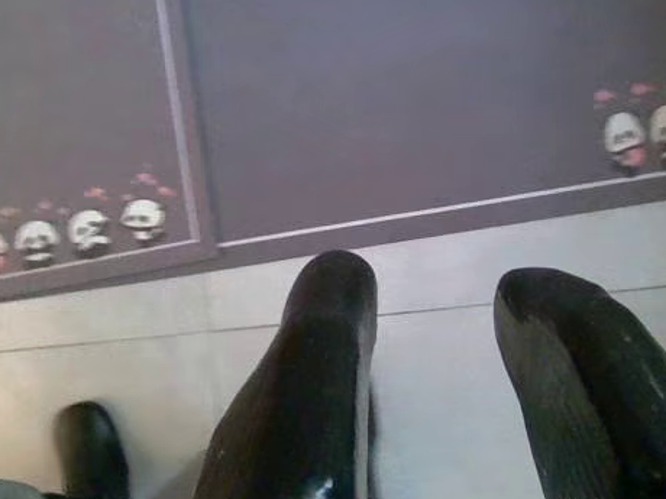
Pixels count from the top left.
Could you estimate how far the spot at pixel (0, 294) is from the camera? 69.4 cm
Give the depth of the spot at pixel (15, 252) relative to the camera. 69.1 cm
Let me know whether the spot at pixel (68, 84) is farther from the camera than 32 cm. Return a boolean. True
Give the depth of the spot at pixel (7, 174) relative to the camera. 69.6 cm
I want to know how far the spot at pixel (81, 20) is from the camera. 68.7 cm
